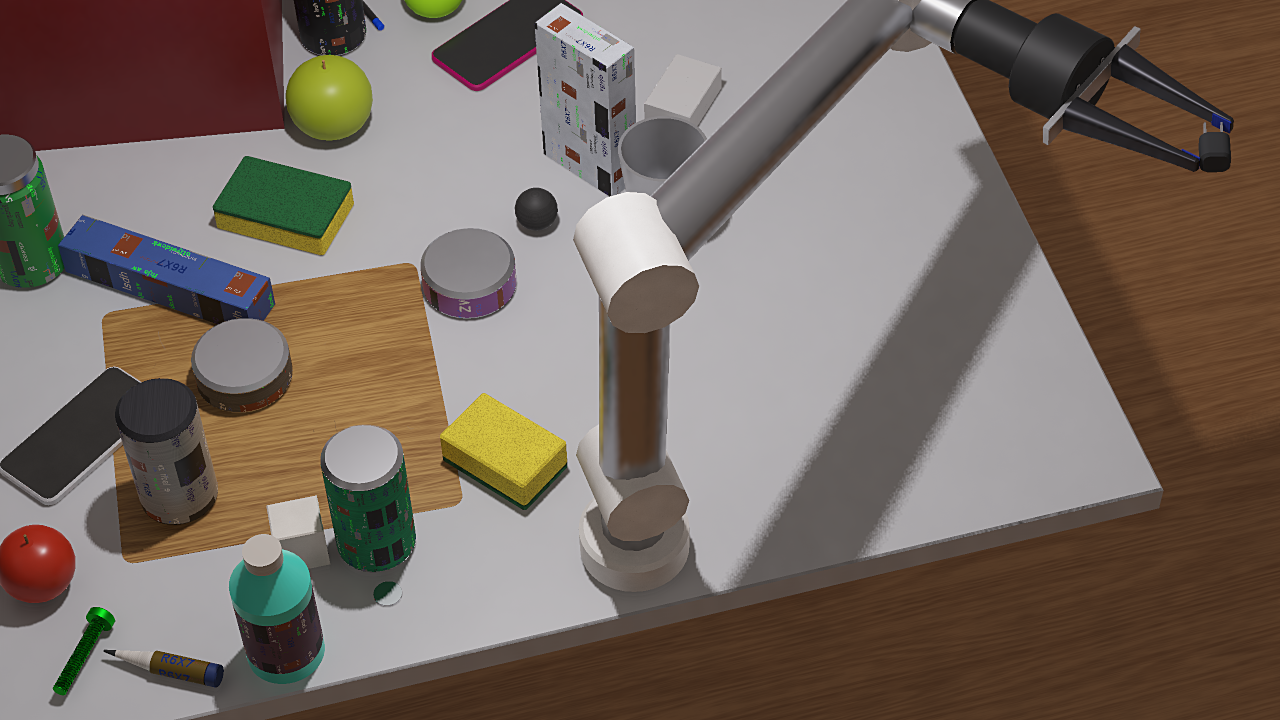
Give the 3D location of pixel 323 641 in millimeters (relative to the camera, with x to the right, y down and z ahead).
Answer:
(-254, 226, 1943)

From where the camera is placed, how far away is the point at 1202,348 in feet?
10.24

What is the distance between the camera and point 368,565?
198.4 cm

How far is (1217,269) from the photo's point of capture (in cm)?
320.5

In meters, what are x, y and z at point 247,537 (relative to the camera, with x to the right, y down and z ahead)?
(-0.328, 0.148, 2.021)

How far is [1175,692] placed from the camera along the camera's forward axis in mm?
2795

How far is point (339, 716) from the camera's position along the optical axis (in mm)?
2794

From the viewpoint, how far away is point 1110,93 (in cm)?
341.9

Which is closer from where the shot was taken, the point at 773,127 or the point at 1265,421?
the point at 773,127

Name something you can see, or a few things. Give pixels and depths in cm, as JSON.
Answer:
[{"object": "phone", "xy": [494, 43], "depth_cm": 238.4}, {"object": "block", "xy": [300, 529], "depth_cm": 196.4}]

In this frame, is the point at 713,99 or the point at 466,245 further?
the point at 713,99

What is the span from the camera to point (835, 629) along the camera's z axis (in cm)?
285.8

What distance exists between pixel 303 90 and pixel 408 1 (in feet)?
0.62

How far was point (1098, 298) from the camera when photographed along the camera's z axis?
3177mm

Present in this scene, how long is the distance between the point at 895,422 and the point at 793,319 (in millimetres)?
144

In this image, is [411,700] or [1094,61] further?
[411,700]

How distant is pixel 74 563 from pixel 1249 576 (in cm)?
151.0

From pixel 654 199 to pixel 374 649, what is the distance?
18.17 inches
